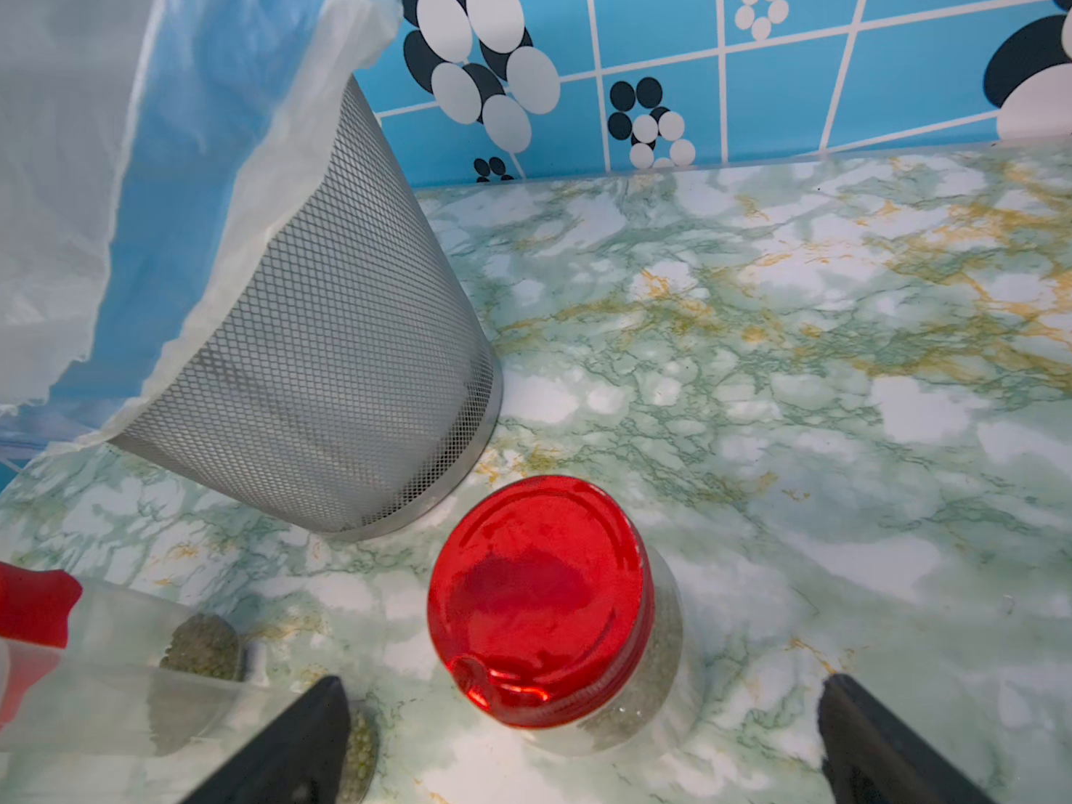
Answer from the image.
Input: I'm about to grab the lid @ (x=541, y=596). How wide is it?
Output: 6 centimetres
